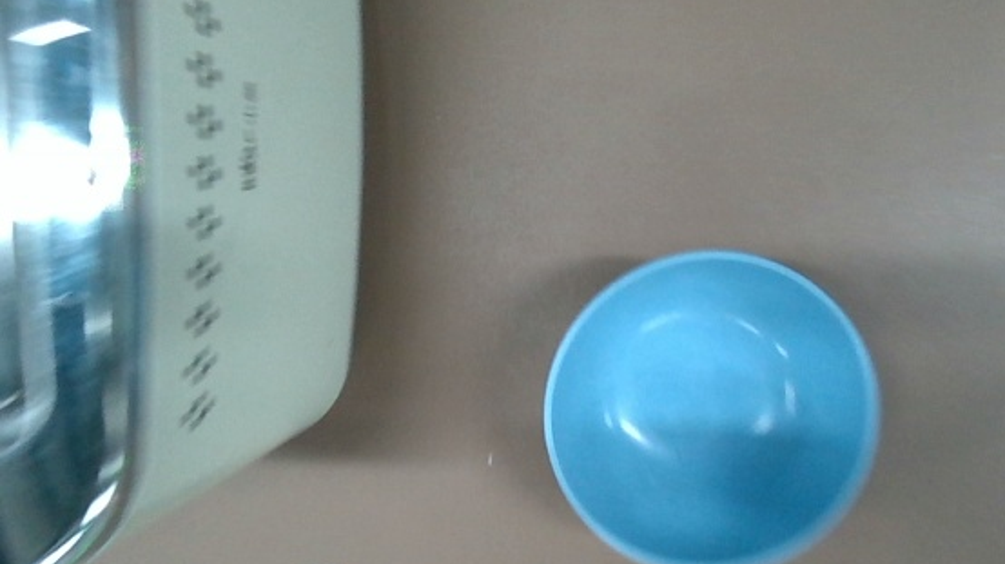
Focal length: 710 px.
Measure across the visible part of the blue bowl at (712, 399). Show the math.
Actual size ≈ 13.6 cm
Edge pixels: (545, 414), (878, 414)
Apparent size = 878 − 545 = 333 px
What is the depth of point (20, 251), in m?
0.16
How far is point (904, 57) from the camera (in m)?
0.31
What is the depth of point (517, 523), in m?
0.35
